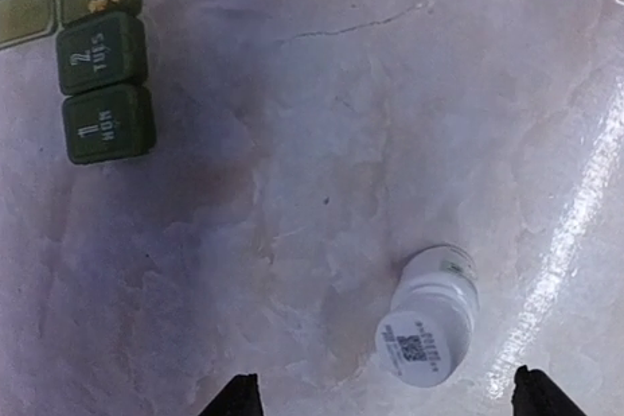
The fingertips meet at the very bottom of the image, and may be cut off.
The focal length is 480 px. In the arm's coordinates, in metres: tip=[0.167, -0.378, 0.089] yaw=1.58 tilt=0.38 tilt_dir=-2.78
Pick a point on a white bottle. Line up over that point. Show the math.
White bottle: at (424, 334)
Spot straight below the gripper: (402, 332)
Error right in the image ≈ 0.006 m
Error up in the image ≈ 0.000 m
Image right, in the arm's axes = (cos(yaw), sin(yaw)) = (cos(1.58), sin(1.58)) = (-0.009, 1.000)
Image up, in the arm's axes = (-sin(yaw), cos(yaw)) = (-1.000, -0.009)
Move = error right × image right + error up × image up = 0.006 × (-0.009, 1.000) + 0.000 × (-1.000, -0.009) = (0.000, 0.006) m
Goal = tip + move = (0.167, -0.378) + (0.000, 0.006) = (0.167, -0.372) m
Length of the move = √(0.000² + 0.006²) = 0.006 m
Already lined up (within 0.02 m)? 0.006 < 0.02, so yes
